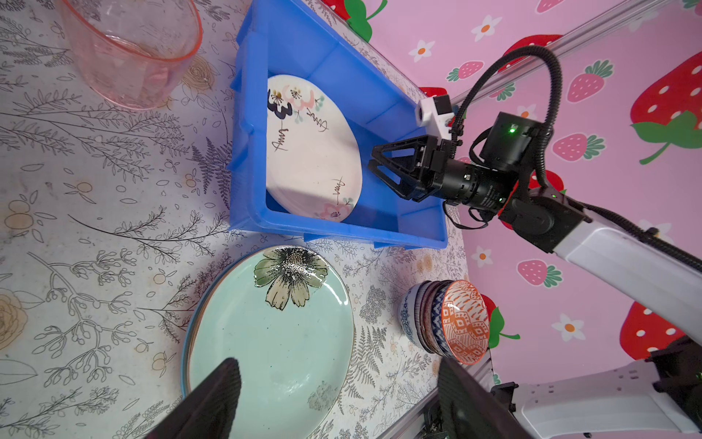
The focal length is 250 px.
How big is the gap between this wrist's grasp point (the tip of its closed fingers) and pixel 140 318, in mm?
212

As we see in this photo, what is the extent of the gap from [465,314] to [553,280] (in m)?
0.408

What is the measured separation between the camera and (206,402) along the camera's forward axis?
70 millimetres

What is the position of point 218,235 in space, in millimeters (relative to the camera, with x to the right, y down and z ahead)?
(-135, 5, 270)

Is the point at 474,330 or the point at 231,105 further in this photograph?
the point at 474,330

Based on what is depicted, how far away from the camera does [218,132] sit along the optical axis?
287 mm

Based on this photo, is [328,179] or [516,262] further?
[516,262]

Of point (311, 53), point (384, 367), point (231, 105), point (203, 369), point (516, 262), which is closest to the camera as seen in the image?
point (203, 369)

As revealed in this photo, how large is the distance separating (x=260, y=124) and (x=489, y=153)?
300 mm

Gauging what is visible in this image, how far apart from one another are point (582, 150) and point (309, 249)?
2.468ft

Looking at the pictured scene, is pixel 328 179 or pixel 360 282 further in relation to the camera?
pixel 360 282

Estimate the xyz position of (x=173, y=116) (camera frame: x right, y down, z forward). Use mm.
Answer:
(-176, -112, 257)

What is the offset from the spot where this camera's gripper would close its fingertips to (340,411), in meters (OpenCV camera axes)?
(0.001, 0.187, 0.252)

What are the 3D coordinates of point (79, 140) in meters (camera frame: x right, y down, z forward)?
(-0.219, -0.071, 0.205)

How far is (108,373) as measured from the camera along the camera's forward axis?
0.195m

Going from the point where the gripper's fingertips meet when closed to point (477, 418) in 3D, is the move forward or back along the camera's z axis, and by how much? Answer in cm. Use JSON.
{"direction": "back", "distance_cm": 2.7}

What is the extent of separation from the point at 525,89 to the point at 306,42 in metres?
0.725

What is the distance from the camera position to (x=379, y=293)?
441 millimetres

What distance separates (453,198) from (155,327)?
1.268 ft

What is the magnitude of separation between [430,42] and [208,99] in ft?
1.916

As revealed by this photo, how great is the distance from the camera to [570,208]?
298mm

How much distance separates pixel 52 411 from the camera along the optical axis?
0.567 feet

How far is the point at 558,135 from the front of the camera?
65.7 centimetres

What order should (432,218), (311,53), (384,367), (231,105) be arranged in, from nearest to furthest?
(231,105) < (311,53) < (384,367) < (432,218)

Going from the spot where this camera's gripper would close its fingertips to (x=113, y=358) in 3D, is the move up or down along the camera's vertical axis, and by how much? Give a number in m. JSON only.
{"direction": "down", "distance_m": 0.046}

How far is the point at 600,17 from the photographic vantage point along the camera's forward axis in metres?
0.596

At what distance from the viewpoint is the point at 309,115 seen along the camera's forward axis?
1.212ft
